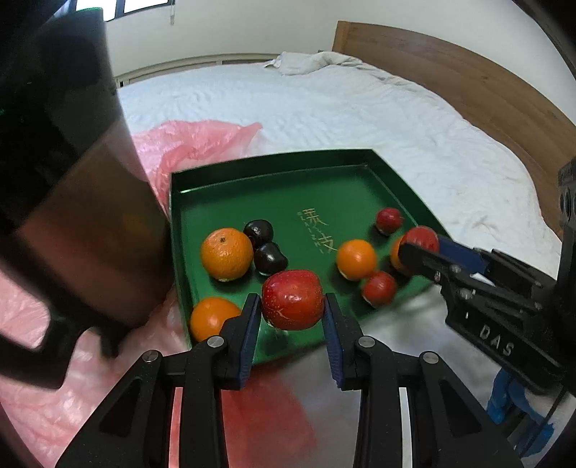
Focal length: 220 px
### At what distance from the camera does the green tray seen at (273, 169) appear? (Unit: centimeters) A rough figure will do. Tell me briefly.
The depth is 28 cm.

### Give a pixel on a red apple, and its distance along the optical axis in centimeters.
(292, 299), 10 cm

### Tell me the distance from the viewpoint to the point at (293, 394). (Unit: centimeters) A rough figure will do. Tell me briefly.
The depth is 13 cm.

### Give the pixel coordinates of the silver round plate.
There isn't a silver round plate in this view.

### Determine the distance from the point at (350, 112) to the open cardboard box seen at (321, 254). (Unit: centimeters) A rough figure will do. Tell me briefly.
I can't answer that: there isn't an open cardboard box in the photo.

